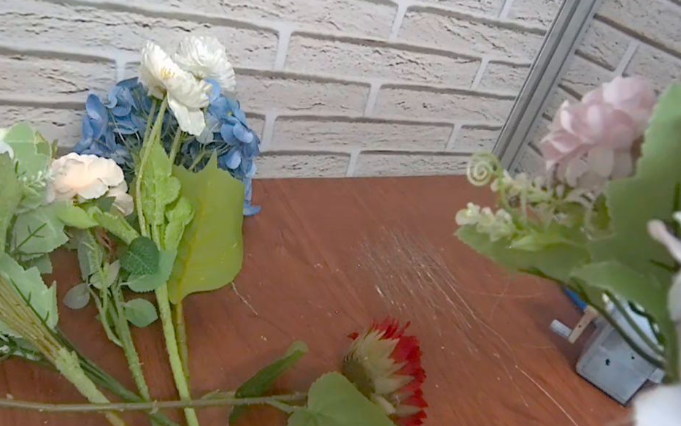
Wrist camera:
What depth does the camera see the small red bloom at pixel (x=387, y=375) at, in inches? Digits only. 13
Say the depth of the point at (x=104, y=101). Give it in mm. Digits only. 497
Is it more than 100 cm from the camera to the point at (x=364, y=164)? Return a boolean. false
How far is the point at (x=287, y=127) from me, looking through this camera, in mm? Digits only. 618
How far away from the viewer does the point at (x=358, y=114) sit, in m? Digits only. 0.66
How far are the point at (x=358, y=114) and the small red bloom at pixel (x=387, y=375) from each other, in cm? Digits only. 39
